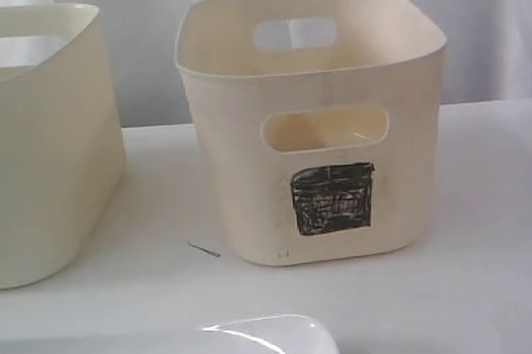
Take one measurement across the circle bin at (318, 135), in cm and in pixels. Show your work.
Physical size ≈ 15.1 cm
Edges: (197, 134), (437, 115)
Size in pixels = sqrt((437 - 197)^2 + (134 - 115)^2) = 241 px
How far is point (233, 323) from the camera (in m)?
0.400
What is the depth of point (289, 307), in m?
0.424
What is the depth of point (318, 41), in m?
0.636
